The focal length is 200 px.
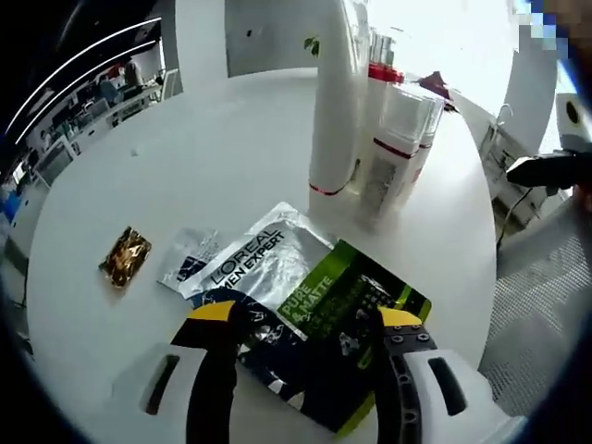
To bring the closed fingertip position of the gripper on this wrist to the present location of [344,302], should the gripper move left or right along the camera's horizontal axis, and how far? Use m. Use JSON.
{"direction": "right", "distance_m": 0.033}

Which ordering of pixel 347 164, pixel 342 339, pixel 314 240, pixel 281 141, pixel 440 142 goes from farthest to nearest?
pixel 440 142, pixel 281 141, pixel 314 240, pixel 347 164, pixel 342 339

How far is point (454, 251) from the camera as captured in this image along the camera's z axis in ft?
0.507

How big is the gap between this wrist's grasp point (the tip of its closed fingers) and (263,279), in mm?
26

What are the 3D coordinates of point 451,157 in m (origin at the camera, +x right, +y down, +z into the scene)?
(0.311, -0.131, 0.295)

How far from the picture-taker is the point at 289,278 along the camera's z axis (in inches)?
5.21

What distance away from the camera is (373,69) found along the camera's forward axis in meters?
0.104

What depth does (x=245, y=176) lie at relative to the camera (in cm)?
21.5

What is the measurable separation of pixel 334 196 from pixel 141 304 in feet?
0.612

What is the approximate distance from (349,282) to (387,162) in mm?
86

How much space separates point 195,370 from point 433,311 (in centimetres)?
16.3

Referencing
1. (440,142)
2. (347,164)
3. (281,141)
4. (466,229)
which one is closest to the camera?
(347,164)

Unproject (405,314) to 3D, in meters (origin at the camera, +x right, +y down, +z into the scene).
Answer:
(0.059, 0.052, 0.088)

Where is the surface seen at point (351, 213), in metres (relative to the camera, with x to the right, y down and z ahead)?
(0.045, -0.007, 0.169)

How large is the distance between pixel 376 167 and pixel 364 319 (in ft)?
0.333

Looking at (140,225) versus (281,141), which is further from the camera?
(281,141)

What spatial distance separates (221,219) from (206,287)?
6.8 cm

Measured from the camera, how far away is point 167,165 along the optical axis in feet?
0.777

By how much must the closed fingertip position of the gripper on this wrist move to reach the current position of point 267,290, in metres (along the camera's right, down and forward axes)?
(-0.019, -0.003, 0.002)

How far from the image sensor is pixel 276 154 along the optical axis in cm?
24.5

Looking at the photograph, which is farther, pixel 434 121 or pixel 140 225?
pixel 140 225

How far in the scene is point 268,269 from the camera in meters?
0.136

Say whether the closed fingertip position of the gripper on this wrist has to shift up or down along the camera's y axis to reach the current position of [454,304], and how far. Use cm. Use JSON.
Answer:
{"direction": "down", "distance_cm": 2.2}

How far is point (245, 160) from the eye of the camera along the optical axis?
0.236m

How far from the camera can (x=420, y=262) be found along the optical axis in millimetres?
148

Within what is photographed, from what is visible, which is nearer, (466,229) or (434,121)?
(434,121)

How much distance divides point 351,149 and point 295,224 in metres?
0.076
